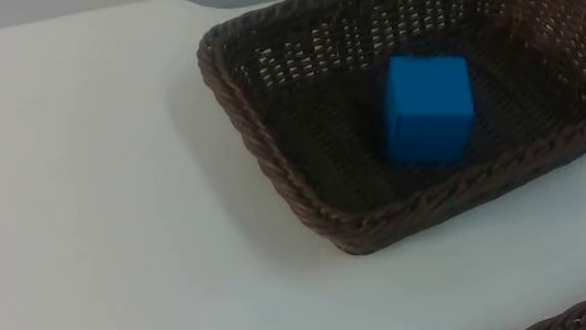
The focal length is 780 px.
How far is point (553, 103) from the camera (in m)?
0.577
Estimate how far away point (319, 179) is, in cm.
51.9
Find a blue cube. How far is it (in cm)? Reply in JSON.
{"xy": [430, 104], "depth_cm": 49.0}
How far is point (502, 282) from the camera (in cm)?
50.3
